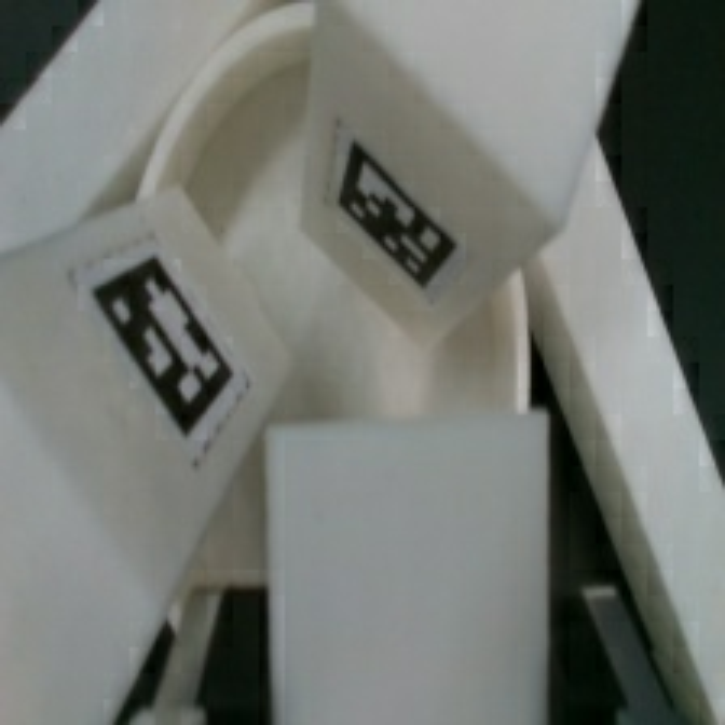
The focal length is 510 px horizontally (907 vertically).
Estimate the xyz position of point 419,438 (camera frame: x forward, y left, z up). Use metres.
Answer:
(0.067, -0.007, -0.006)

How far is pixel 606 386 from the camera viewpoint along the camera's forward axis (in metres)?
0.13

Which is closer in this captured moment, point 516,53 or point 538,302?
point 516,53

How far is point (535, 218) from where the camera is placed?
0.211ft

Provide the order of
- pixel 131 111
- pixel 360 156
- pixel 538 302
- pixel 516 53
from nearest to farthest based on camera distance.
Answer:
pixel 516 53 < pixel 360 156 < pixel 131 111 < pixel 538 302

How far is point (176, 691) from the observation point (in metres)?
0.07

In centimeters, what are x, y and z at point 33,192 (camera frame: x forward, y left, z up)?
(12.0, 7.8, 2.2)

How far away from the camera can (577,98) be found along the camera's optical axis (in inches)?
2.43

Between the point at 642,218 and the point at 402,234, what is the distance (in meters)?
0.10

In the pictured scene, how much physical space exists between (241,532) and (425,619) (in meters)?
0.09

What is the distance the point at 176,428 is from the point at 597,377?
0.10 meters

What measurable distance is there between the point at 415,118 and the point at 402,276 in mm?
38

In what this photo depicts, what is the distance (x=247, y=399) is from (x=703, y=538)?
0.12 m

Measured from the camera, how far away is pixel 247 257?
0.14 m

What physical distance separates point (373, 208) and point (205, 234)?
0.05 m

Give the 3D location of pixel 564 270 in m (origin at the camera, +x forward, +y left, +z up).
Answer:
(0.126, -0.049, 0.012)

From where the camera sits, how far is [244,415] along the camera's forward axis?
0.10 m

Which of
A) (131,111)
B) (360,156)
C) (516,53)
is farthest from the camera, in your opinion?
(131,111)

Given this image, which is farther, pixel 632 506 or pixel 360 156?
pixel 632 506

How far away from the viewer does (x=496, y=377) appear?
0.450 feet

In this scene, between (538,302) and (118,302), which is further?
(538,302)

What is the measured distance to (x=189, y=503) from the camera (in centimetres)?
7.7

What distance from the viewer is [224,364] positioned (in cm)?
10.1
